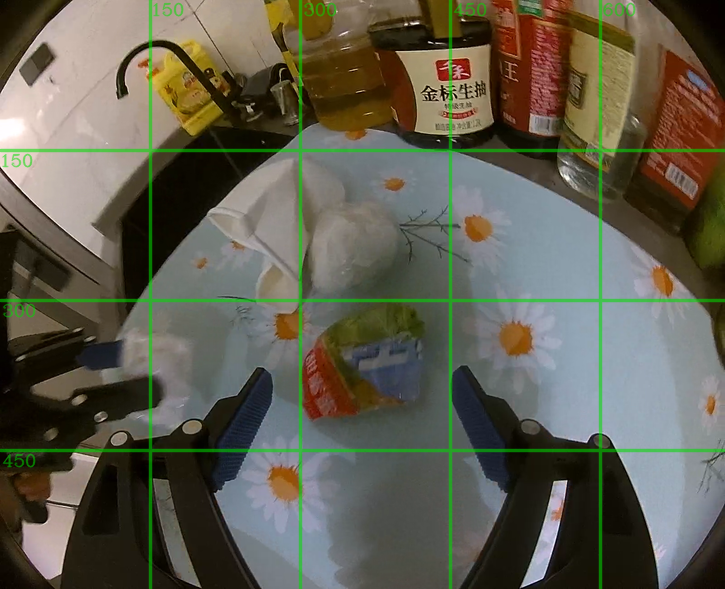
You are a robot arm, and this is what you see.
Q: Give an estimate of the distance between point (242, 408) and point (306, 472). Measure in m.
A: 0.073
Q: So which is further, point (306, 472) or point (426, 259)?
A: point (426, 259)
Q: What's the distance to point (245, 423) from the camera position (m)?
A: 0.084
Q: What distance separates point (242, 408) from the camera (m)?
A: 0.083
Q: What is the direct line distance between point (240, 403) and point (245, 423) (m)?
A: 0.008
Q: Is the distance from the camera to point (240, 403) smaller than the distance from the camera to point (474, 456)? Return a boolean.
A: True
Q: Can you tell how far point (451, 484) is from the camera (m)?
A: 0.106
